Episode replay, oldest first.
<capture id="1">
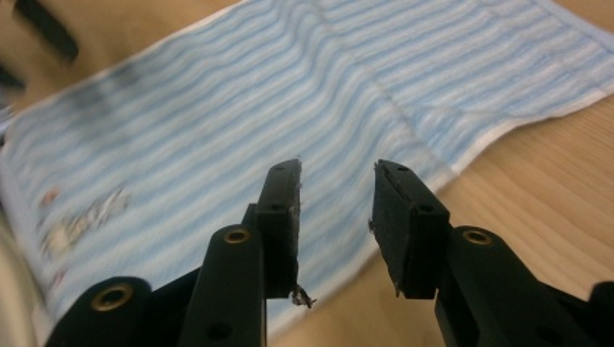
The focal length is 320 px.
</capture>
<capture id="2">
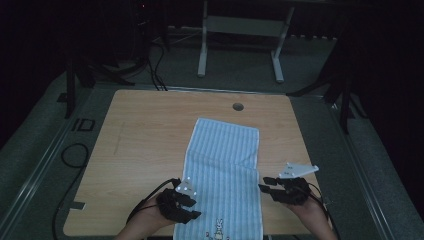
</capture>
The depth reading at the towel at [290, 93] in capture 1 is 25 centimeters.
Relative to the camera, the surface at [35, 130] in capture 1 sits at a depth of 25 centimeters.
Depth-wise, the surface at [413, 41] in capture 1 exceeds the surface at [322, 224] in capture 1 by 7 centimeters.
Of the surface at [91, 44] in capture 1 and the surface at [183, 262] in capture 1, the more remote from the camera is the surface at [91, 44] in capture 1.
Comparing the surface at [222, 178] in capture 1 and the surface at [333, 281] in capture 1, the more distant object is the surface at [222, 178] in capture 1.
